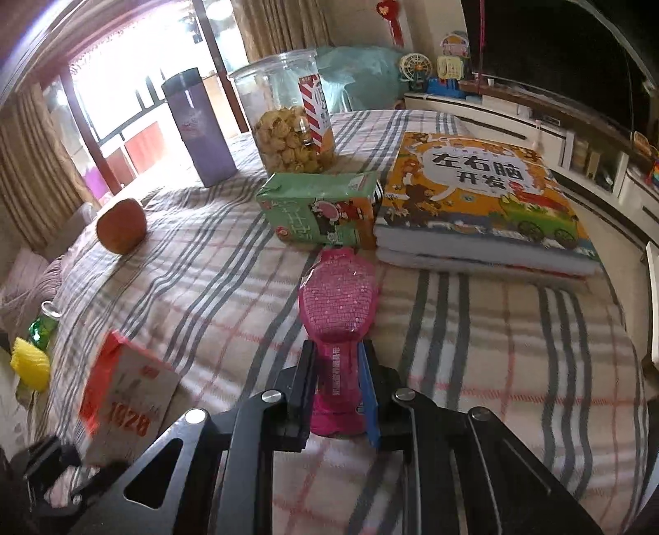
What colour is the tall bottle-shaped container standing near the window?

It is a greyish purple with a dark top.

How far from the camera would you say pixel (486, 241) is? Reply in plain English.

Roughly 12.6 cm.

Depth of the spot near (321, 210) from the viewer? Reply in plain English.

Maybe 16.1 cm.

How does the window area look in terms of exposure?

Very bright and overexposed

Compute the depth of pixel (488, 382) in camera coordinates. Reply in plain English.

9.2 cm, roughly.

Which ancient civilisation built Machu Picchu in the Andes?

The Inca

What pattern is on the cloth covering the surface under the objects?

A plaid pattern of crossing stripes

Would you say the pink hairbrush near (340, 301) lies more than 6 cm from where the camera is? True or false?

True

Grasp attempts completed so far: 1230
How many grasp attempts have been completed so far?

1230 grasp attempts have been completed so far.

